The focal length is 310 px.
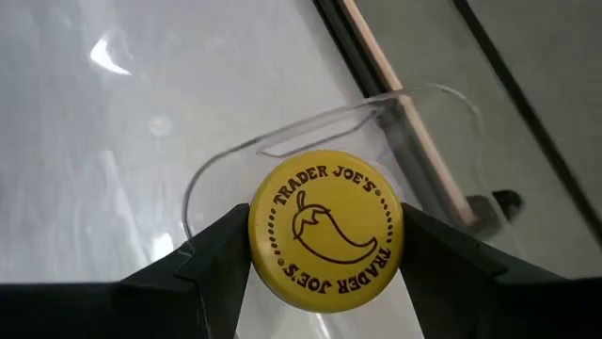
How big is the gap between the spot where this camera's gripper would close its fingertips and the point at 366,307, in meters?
0.17

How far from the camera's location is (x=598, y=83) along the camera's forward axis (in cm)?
123.6

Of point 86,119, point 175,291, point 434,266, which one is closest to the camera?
point 175,291

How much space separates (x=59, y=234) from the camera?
23.2 cm

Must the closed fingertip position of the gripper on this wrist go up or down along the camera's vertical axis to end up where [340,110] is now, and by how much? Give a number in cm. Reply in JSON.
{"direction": "up", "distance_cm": 7.3}

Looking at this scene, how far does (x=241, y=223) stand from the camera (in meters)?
0.09

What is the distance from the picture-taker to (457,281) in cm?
6.9

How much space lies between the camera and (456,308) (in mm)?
69

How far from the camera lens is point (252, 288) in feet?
0.78

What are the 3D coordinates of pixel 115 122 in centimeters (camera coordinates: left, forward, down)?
(15.6, 25.8, -3.9)

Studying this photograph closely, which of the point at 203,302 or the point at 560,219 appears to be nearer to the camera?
the point at 203,302

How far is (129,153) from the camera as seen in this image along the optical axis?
253 millimetres

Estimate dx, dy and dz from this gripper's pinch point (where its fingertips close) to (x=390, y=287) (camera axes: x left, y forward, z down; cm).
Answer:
(-6.5, 14.1, 7.8)

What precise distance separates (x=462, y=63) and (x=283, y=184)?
1475 mm

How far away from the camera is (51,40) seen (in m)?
0.27

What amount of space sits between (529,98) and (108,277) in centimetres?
149.9

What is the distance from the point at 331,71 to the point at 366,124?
6.3 cm

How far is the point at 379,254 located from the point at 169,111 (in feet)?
0.77

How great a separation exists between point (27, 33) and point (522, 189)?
4.770ft

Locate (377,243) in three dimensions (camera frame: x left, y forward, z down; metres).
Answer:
(-0.023, 0.091, 0.022)

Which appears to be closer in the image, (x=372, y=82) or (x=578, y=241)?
(x=372, y=82)

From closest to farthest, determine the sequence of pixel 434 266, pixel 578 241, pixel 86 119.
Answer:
pixel 434 266 < pixel 86 119 < pixel 578 241

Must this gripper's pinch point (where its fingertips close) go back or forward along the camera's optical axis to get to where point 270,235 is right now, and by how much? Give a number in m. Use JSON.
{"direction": "back", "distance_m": 0.021}

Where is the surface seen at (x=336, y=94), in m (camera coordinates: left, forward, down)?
(-0.035, 0.290, -0.070)

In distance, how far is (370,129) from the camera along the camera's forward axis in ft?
0.93

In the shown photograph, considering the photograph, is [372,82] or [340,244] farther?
[372,82]

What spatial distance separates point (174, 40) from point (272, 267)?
10.57 inches
